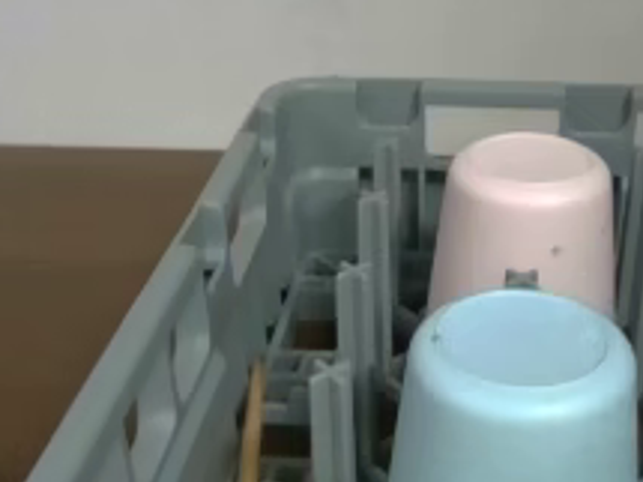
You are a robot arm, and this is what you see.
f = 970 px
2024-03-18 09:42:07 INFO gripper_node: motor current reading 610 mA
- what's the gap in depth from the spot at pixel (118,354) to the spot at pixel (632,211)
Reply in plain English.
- The additional distance from the camera to the spot at pixel (632,211), beyond the spot at pixel (118,354), is 15.6 cm.
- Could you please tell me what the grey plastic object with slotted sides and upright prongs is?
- It looks like a dish rack or drying basket.
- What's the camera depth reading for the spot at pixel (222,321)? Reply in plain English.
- In camera coordinates, the spot at pixel (222,321) has a depth of 34.3 cm.
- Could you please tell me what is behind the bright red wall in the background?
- The wall is pale, not red.
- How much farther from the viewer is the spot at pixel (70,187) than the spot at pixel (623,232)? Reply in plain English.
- From the viewpoint, the spot at pixel (70,187) is farther than the spot at pixel (623,232) by approximately 18.4 cm.
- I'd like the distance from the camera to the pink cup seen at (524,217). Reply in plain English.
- The estimated depth of the pink cup seen at (524,217) from the camera is 32.5 cm.
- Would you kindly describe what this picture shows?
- A grey plastic rack on a brown surface holds two upside-down cups, one pale pink and one light blue, against a pale wall.
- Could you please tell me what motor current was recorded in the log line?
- 610 mA
